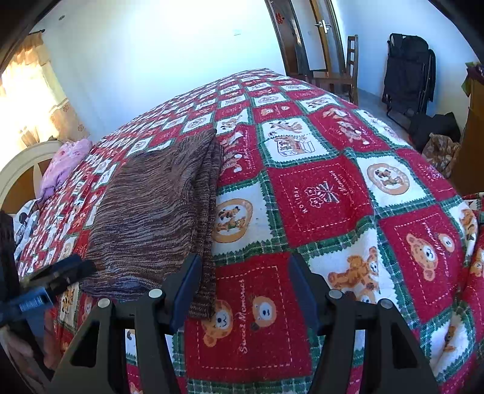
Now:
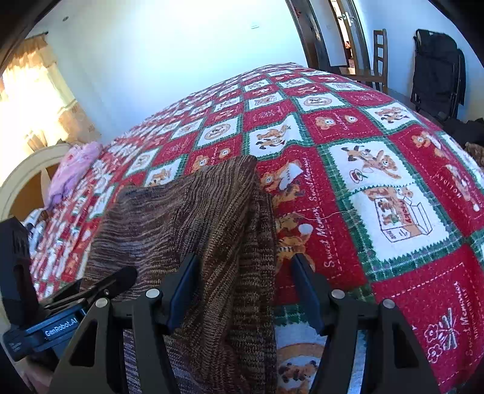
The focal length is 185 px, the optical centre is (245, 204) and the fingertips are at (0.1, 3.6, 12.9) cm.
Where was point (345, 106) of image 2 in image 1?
[285, 100]
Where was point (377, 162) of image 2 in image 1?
[290, 127]
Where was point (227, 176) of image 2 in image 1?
[199, 136]
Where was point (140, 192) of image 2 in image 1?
[145, 154]
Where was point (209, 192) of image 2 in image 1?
[188, 144]
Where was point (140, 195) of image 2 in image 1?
[146, 155]
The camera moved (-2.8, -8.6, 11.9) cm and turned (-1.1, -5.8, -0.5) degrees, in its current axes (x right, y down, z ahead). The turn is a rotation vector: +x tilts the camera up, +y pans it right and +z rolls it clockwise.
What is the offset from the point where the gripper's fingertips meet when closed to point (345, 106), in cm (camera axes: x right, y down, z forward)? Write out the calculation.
Same point in image 1: (285, 100)
Lens distortion: too large to triangulate
Depth by eye ≈ 22.9 cm
Right of the camera ≈ 15.5 cm
Down from the camera ≈ -15.4 cm
Offset = (right, down, depth) − fingertips = (15.5, -15.4, 22.9) − (0.1, 3.6, 12.9) = (15.4, -19.0, 10.0) cm
Between the fingers? no
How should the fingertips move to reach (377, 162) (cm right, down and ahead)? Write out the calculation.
Same point in image 1: (290, 127)
Lens distortion: too large to triangulate
Depth by eye ≈ 13.6 cm
Right of the camera ≈ 12.2 cm
Down from the camera ≈ -3.9 cm
Offset = (right, down, depth) − fingertips = (12.2, -3.9, 13.6) − (0.1, 3.6, 12.9) = (12.1, -7.5, 0.7) cm
Between the fingers? no
